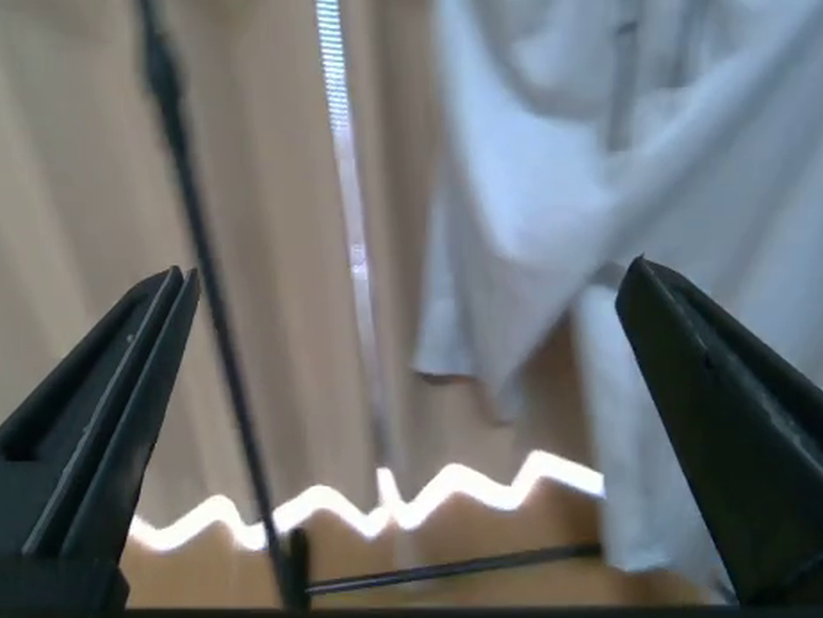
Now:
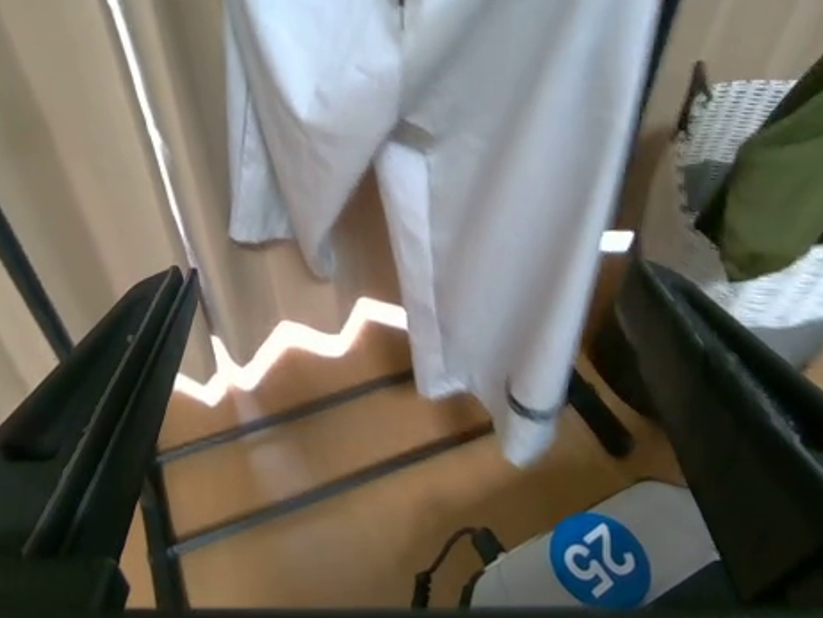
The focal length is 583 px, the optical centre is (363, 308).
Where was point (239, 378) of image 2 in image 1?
[401, 514]
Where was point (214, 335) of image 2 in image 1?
[384, 466]
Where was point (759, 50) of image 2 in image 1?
out of view
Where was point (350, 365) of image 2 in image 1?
[522, 524]
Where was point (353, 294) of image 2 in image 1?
[529, 445]
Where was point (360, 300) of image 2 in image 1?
[535, 452]
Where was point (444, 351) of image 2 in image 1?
[644, 515]
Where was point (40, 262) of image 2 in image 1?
[244, 373]
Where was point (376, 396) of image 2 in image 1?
[555, 566]
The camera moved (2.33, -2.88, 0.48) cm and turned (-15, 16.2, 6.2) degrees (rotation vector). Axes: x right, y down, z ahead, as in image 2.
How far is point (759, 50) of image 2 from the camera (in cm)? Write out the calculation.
Match in image 1: out of view, so can't triangulate
Depth ≈ 106.3 cm
